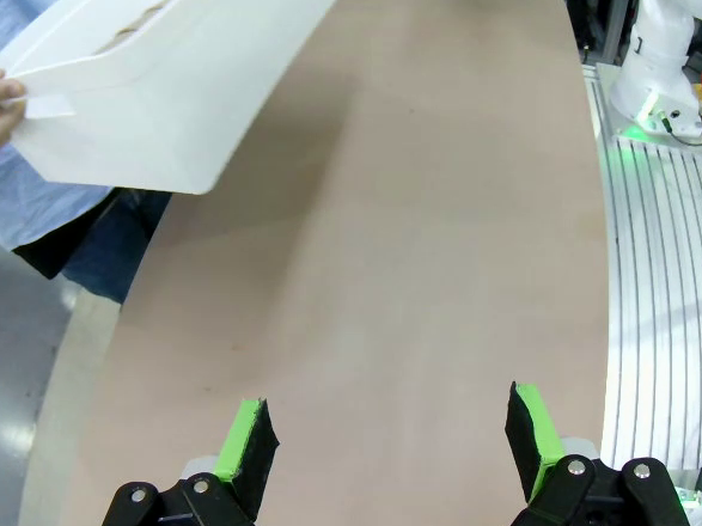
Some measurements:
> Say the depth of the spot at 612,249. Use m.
0.613
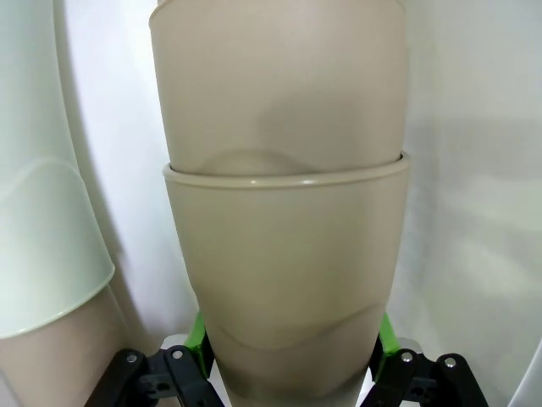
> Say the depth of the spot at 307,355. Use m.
0.081
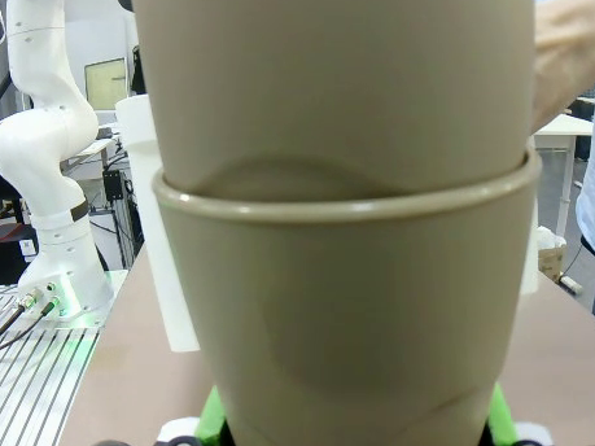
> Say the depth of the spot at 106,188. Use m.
2.392
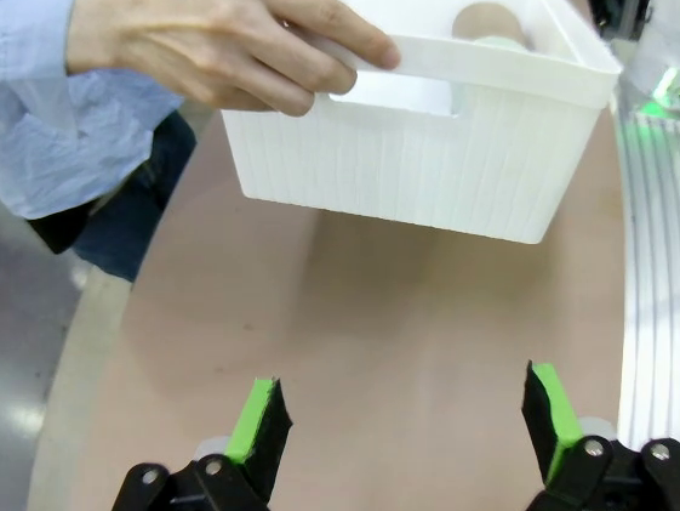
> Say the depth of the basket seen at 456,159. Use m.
0.284
